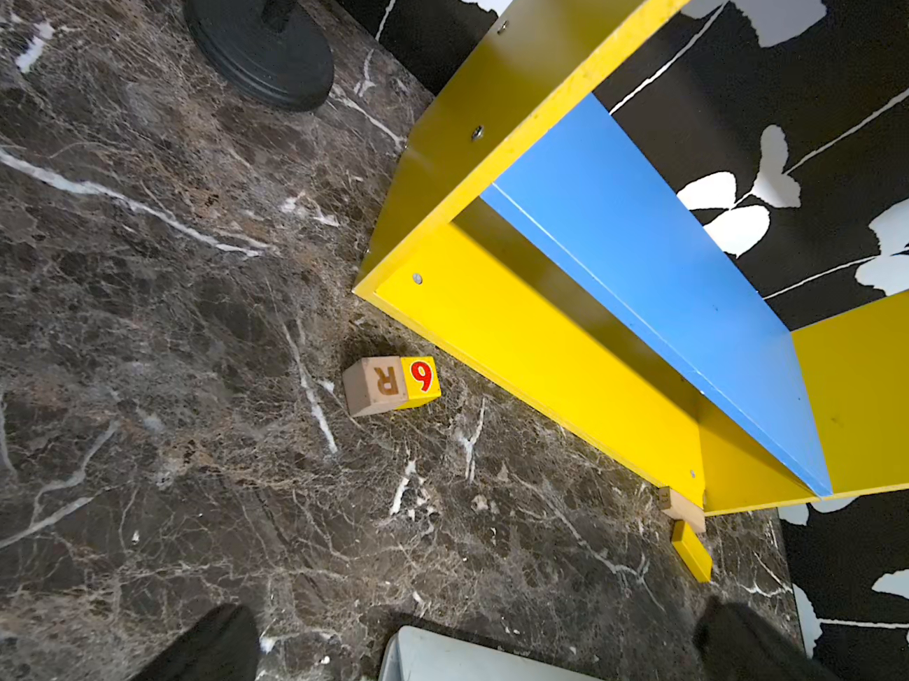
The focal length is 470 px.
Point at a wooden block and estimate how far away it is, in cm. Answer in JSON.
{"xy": [688, 542], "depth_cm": 52.3}
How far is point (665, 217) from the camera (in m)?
0.426
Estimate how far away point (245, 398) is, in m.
0.273
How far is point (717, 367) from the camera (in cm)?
39.4
